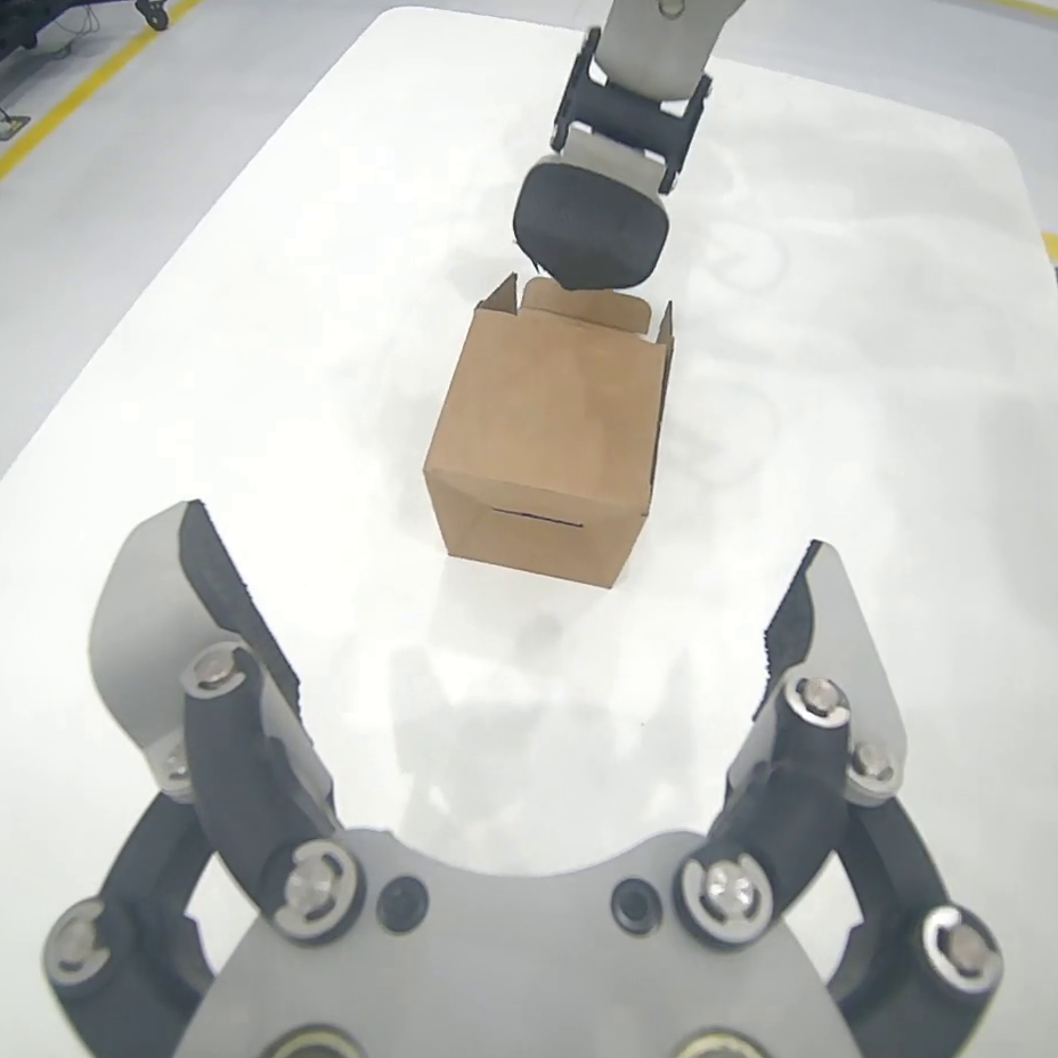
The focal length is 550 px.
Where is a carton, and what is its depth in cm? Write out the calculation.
Pixel: (548, 422)
Edge pixels: (444, 405), (657, 450)
Span in the image = √((657 − 444)² + (450 − 405)²) = 218 px
Actual span ≈ 8.0 cm
Depth = focal length × actual span ÷ span in the image = 550 × 8.0 ÷ 218 = 20.2 cm
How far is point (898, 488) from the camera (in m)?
0.290
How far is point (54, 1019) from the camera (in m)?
0.175
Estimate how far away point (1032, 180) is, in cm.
139.1
